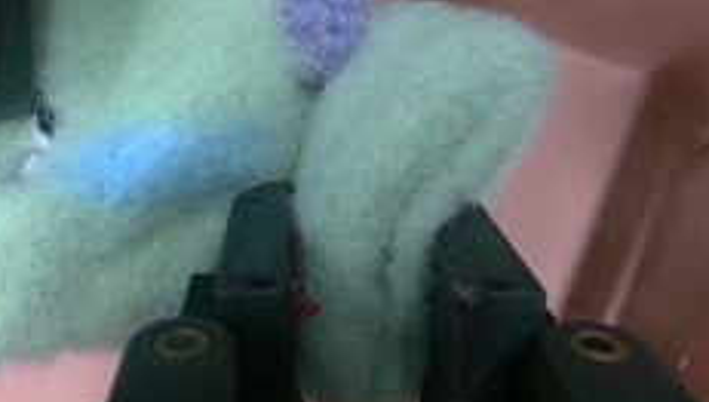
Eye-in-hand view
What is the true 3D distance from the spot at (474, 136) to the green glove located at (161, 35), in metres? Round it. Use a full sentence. Measured in 3D, the distance from the spot at (474, 136) to the green glove located at (161, 35) is 0.04m.
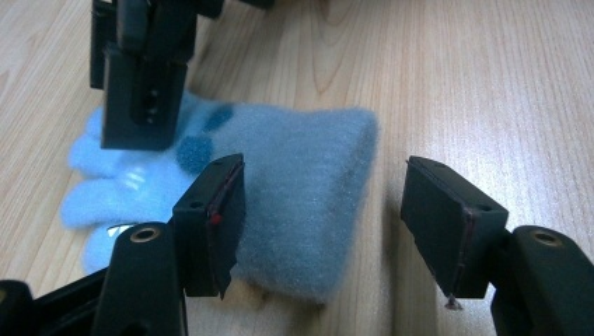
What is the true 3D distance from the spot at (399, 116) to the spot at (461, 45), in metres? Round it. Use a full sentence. Measured in 3D, the distance from the spot at (399, 116) to the spot at (461, 45) is 0.05m.
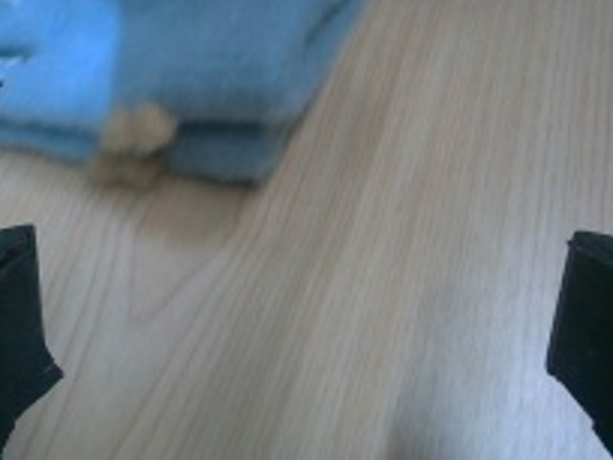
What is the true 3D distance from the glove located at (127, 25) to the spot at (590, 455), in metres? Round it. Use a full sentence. Measured in 3D, the distance from the glove located at (127, 25) to the spot at (590, 455) is 0.14m.
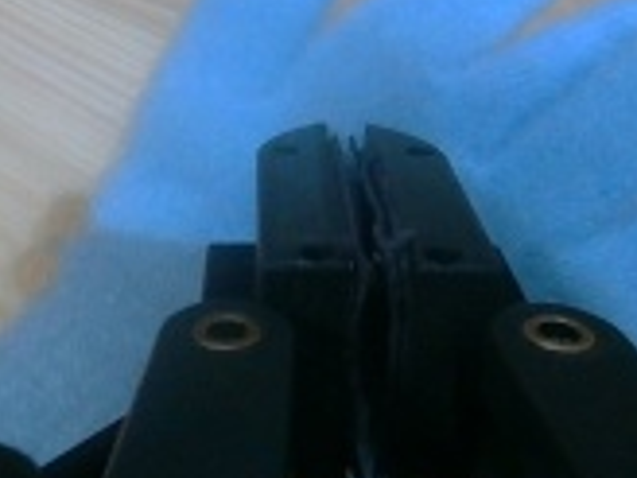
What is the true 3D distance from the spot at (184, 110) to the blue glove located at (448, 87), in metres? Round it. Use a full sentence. Measured in 3D, the distance from the spot at (184, 110) to the blue glove located at (448, 87) is 0.06m.
